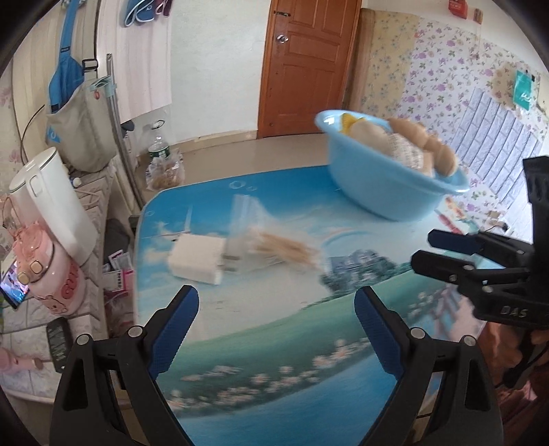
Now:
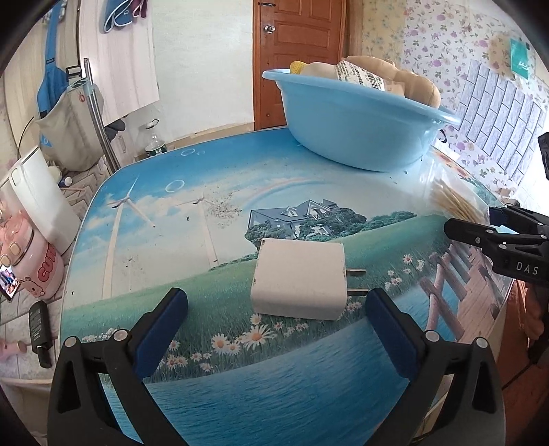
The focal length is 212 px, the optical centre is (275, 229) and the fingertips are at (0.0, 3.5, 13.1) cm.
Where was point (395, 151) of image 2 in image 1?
[417, 208]
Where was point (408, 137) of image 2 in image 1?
[430, 201]
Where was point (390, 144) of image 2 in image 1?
[415, 204]
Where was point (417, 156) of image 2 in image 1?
[431, 211]
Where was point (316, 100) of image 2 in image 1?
[371, 169]
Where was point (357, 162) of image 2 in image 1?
[385, 213]
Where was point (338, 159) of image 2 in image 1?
[371, 209]
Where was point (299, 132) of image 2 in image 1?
[342, 182]
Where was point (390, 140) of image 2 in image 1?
[417, 202]
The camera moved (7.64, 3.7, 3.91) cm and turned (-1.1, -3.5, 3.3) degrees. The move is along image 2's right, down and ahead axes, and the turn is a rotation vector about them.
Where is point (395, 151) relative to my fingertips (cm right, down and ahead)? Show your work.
In image 1: (417, 208)
Lens distortion: too large to triangulate
Depth ≈ 17.8 cm
Right of the camera ≈ 12.1 cm
Down from the camera ≈ -7.9 cm
Offset = (right, down, depth) - fingertips = (12.1, -7.9, 17.8) - (0.0, 3.5, 13.1) = (12.1, -11.4, 4.7) cm
Between the fingers? no
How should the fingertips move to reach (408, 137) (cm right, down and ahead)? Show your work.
In image 1: (430, 201)
Lens distortion: too large to triangulate
Depth ≈ 15.8 cm
Right of the camera ≈ 12.6 cm
Down from the camera ≈ -8.8 cm
Offset = (right, down, depth) - fingertips = (12.6, -8.8, 15.8) - (0.0, 3.5, 13.1) = (12.6, -12.3, 2.7) cm
Between the fingers? no
